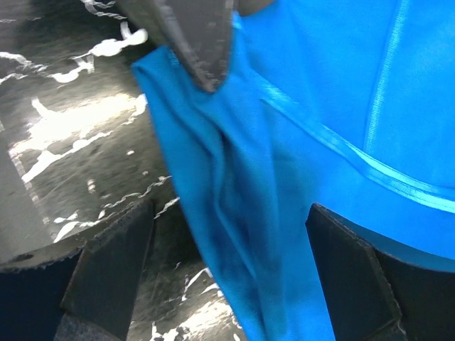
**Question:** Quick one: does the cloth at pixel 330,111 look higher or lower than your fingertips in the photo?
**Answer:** higher

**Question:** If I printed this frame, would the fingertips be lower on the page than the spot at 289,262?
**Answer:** no

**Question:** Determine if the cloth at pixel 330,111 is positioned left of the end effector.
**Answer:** no

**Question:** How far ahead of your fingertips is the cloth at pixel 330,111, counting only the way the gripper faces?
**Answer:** roughly 68 mm

